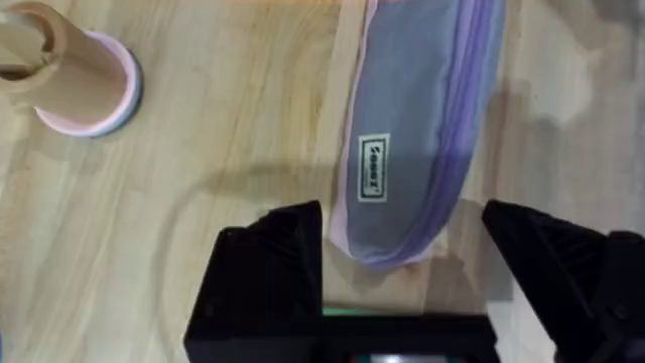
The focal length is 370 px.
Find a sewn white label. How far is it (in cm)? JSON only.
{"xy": [373, 142], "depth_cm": 21.8}
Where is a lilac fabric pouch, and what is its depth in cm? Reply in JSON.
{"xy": [430, 44], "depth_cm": 19.2}
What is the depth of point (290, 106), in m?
0.280
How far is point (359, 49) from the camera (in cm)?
28.4
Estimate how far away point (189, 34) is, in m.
0.290
